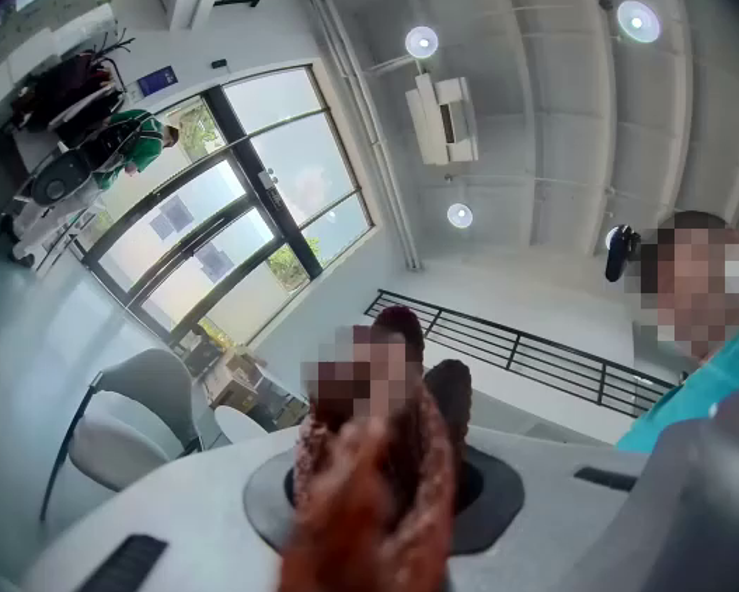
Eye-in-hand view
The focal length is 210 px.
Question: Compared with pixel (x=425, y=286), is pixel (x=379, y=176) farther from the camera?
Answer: no

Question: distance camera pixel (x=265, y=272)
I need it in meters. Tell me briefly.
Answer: Roughly 3.24m from the viewpoint.

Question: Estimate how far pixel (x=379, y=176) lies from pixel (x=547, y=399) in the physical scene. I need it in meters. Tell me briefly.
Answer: Approximately 4.78m.

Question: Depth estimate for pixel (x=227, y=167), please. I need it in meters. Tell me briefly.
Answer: About 2.40m from the camera.

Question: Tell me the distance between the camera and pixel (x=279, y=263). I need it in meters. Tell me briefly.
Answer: Roughly 3.39m from the viewpoint.

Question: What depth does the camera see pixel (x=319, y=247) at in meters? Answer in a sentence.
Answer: Its depth is about 3.91m.

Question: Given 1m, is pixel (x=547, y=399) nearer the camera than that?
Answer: no

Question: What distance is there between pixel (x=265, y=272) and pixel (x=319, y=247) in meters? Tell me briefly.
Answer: 1.12m

